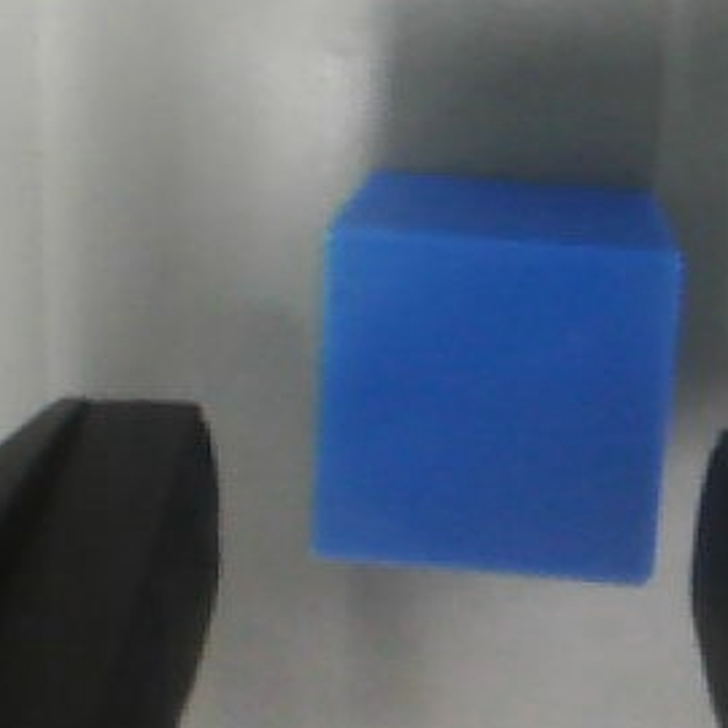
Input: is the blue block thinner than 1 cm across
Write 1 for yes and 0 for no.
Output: 0
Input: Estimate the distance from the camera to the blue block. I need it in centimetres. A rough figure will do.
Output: 13
